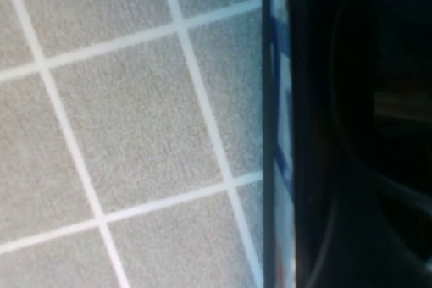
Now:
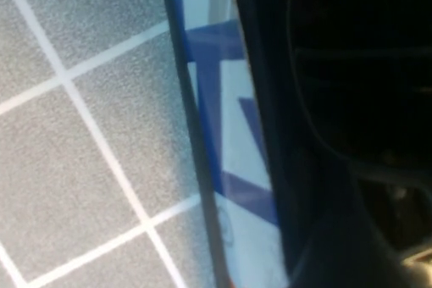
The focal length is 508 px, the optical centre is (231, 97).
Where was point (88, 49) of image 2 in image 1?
[209, 3]
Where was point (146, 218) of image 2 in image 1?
[229, 177]
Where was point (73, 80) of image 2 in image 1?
[188, 30]
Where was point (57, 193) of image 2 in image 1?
[150, 136]
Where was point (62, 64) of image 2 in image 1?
[181, 13]
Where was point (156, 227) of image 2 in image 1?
[237, 188]
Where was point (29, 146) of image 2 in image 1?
[133, 86]
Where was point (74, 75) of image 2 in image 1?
[190, 26]
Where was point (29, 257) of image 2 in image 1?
[112, 190]
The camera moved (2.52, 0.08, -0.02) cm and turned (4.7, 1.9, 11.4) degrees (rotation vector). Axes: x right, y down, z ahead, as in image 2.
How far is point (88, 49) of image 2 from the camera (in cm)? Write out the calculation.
In image 1: (209, 3)
Lens distortion: small
With the camera's turn undone = (209, 3) rotated by (-4.7, -1.9, -11.4) degrees = (179, 53)
Disparity in x = 179 − 88 = 91 px
Pixels from centre = 179 − 231 = -52 px
Depth = (focal length × move right − pixels from centre × move ahead) / disparity = (508 × 2.52 − (-52) × (-0.02)) / 91 = (1280.16 − 1.04) / 91 = 1279.12 / 91 = 14.1 cm
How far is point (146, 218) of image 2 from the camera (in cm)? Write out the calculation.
In image 1: (229, 177)
Lens distortion: small
With the camera's turn undone = (229, 177) rotated by (-4.7, -1.9, -11.4) degrees = (232, 221)
Disparity in x = 232 − 146 = 86 px
Pixels from centre = 232 − 231 = 1 px
Depth = (focal length × move right − pixels from centre × move ahead) / disparity = (508 × 2.52 − 1 × (-0.02)) / 86 = (1280.16 − (-0.02)) / 86 = 1280.18 / 86 = 14.9 cm
